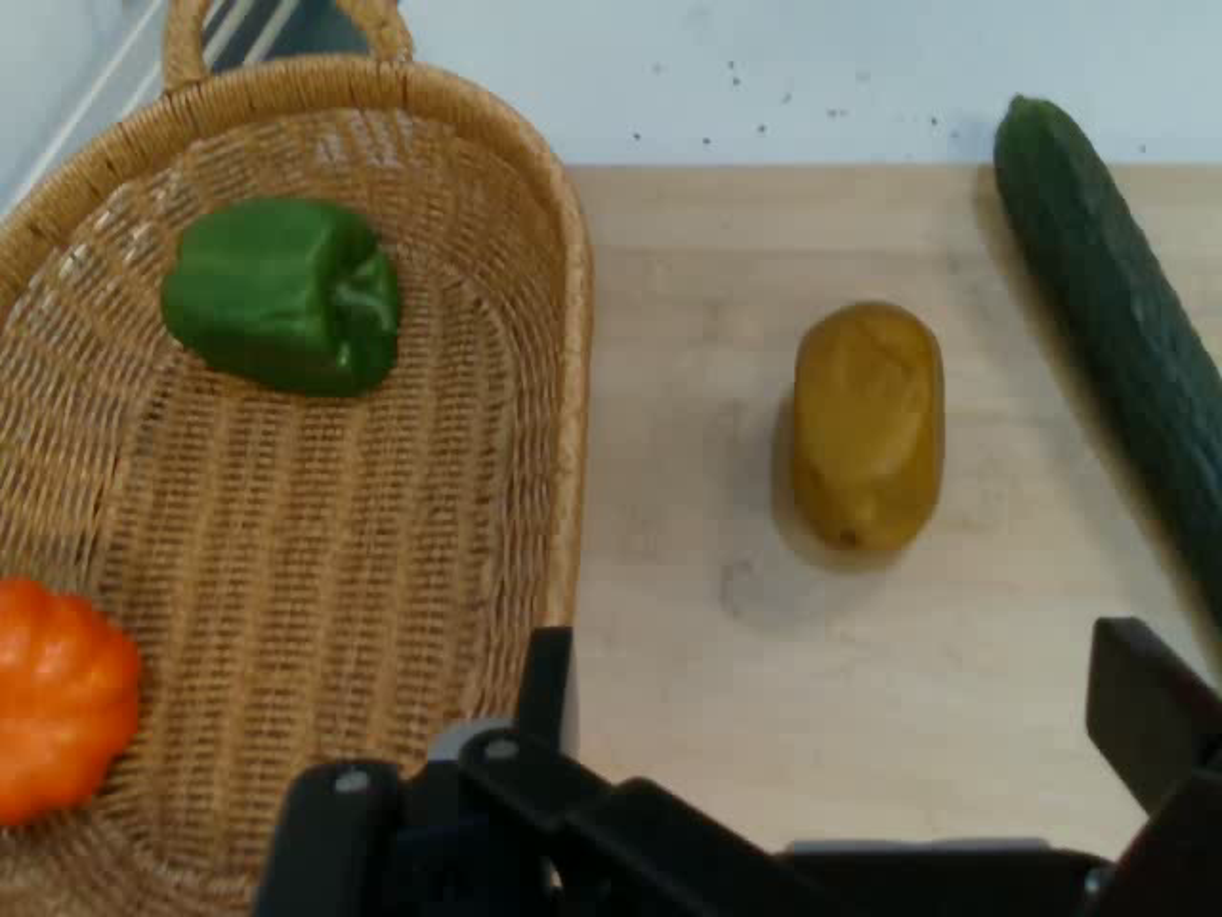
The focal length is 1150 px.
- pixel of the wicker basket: 568,363
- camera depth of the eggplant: no eggplant visible
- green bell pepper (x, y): 283,295
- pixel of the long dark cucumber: 1121,318
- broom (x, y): can't see any broom
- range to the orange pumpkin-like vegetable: 15.3 inches
